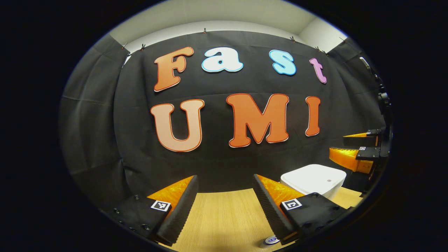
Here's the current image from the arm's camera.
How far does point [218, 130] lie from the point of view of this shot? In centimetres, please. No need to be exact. 57 centimeters.
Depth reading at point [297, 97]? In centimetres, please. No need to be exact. 55 centimeters.
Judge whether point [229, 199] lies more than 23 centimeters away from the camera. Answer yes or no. Yes.
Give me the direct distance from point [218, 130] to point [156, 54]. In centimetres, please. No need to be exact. 79 centimeters.
